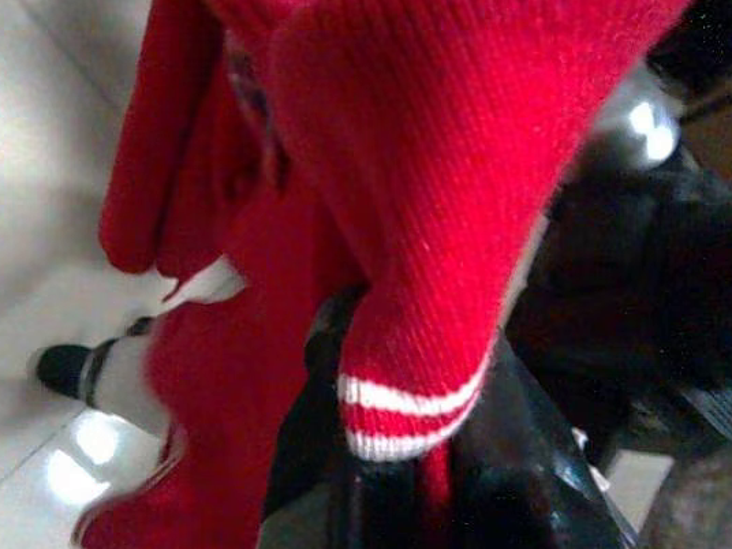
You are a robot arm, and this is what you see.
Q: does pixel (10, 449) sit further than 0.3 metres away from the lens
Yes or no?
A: Yes
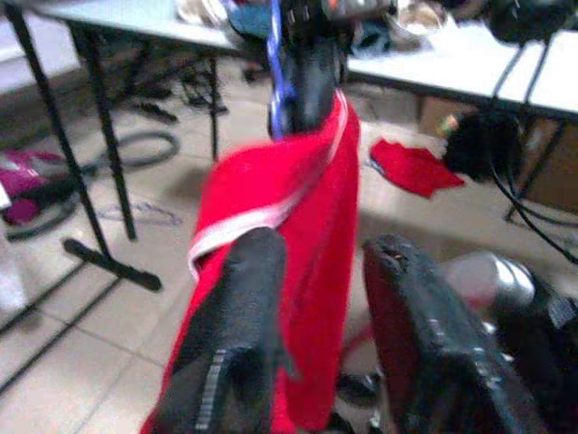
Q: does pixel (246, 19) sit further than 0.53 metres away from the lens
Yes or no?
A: Yes
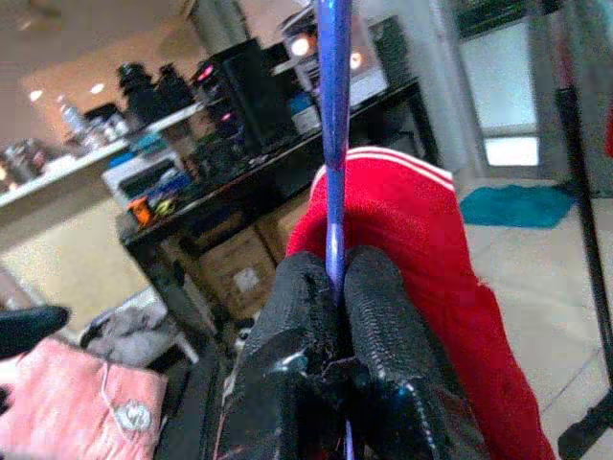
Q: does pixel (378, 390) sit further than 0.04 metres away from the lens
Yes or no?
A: Yes
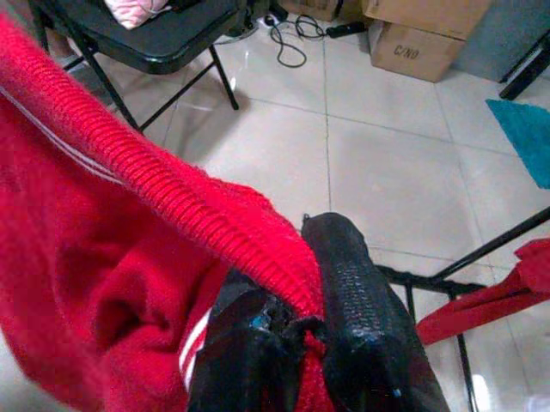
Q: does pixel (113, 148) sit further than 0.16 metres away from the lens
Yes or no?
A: No
